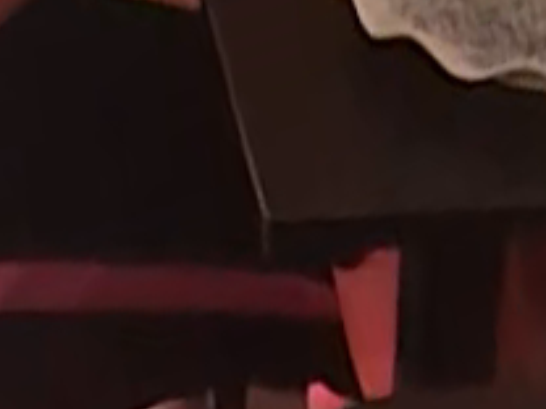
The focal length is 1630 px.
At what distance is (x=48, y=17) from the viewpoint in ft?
3.390

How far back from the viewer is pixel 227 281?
92.4cm

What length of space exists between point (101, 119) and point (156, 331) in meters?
0.266

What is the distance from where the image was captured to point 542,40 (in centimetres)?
60.3

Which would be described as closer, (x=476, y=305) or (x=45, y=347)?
(x=476, y=305)

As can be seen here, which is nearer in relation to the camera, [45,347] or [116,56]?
[45,347]

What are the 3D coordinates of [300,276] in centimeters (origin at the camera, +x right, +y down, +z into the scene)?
(1.6, 4.2, 94.3)

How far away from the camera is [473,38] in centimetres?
60.3

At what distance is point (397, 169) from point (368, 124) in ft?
0.079

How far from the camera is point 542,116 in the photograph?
603mm

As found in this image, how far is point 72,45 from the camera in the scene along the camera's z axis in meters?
1.072

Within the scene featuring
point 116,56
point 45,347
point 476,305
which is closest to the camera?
point 476,305

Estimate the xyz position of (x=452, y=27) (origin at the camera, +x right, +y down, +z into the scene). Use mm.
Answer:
(68, -67, 611)

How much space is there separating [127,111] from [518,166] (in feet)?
1.828

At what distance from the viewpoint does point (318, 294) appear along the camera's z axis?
3.135 ft

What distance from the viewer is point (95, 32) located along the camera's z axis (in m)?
1.067

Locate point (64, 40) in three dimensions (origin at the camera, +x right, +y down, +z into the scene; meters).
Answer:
(-0.133, -0.105, 1.060)

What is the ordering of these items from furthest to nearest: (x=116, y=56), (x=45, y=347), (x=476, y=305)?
(x=116, y=56)
(x=45, y=347)
(x=476, y=305)

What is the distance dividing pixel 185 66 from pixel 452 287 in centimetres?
56.7

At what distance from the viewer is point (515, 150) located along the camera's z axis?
24.56 inches

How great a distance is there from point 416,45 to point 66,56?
0.517 metres

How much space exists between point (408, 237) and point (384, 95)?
3.50 inches
